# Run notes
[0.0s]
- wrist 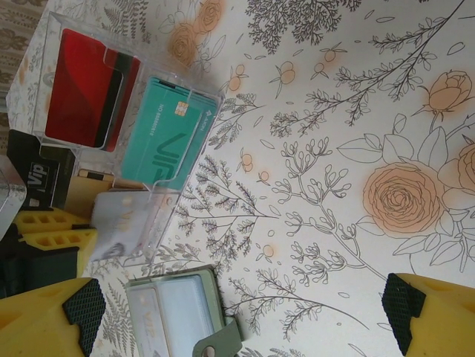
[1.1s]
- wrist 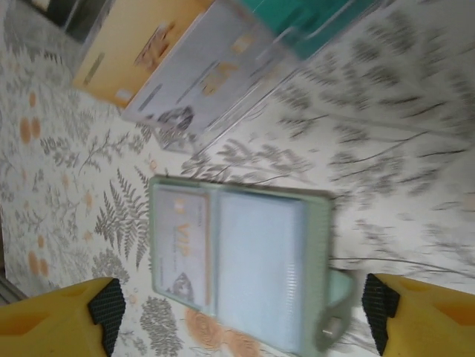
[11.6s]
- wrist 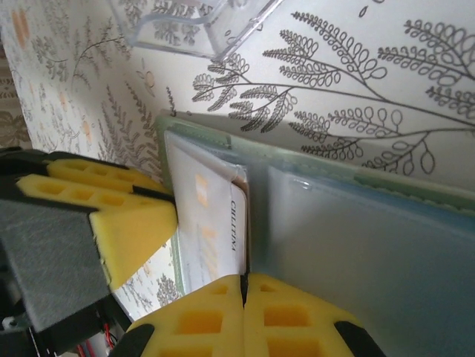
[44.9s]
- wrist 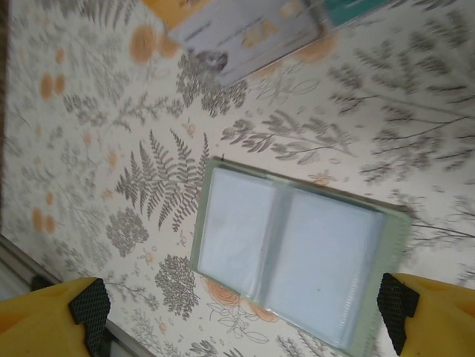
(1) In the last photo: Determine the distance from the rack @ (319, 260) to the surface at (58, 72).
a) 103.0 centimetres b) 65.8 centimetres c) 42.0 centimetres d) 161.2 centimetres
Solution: c)
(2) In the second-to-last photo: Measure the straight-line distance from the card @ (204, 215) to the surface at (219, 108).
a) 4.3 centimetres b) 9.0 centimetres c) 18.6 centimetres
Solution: a)
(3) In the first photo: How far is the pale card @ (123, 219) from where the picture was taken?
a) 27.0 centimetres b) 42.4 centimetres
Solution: a)
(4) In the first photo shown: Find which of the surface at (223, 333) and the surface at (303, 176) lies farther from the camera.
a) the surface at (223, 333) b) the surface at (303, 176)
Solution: a)
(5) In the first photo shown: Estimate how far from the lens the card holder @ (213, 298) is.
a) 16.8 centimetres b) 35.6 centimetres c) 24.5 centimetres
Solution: c)
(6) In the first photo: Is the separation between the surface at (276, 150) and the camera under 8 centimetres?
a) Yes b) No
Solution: b)
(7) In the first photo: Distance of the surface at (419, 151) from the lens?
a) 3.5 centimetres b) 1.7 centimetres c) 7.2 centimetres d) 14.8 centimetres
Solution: d)
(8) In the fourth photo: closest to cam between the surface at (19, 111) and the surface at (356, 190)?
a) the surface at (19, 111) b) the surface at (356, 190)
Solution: b)
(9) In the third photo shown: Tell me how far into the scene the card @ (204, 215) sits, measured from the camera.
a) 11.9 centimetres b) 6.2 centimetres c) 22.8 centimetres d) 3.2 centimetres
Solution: a)
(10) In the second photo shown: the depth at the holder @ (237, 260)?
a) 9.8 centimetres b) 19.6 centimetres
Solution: b)
